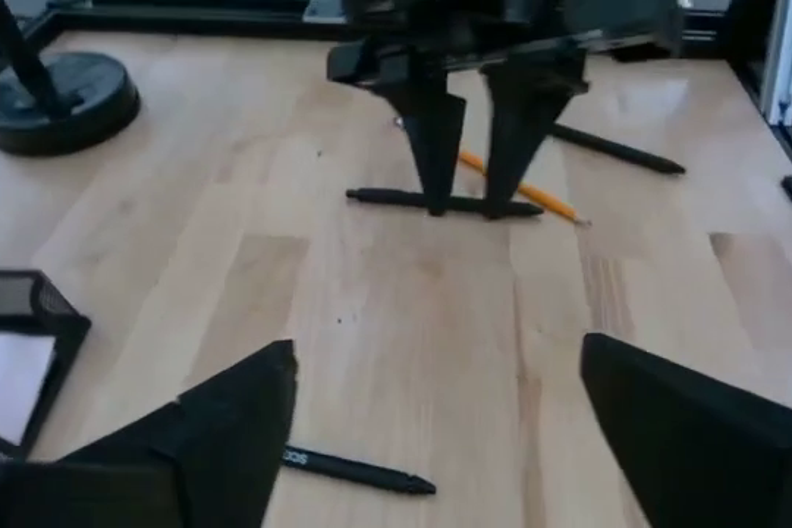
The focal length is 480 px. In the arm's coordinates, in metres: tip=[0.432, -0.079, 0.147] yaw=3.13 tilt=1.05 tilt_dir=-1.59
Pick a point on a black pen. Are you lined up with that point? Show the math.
Black pen: at (386, 478)
Where the gripper would land if it went straight down: (408, 516)
Gap right in the image ≈ -0.010 m
Gap up in the image ≈ 0.015 m
Image right, in the arm's axes = (cos(yaw), sin(yaw)) = (cos(3.13), sin(3.13)) = (-1.000, 0.012)
Image up, in the arm's axes = (-sin(yaw), cos(yaw)) = (-0.012, -1.000)
Move = gap right × image right + gap up × image up = -0.010 × (-1.000, 0.012) + 0.015 × (-0.012, -1.000) = (0.010, -0.015) m
New position = tip + move = (0.432, -0.079) + (0.010, -0.015) = (0.442, -0.094) m
Length of the move = √(0.010² + (-0.015)²) = 0.018 m
Lined up (within 0.02 m)? 0.018 < 0.02, so yes
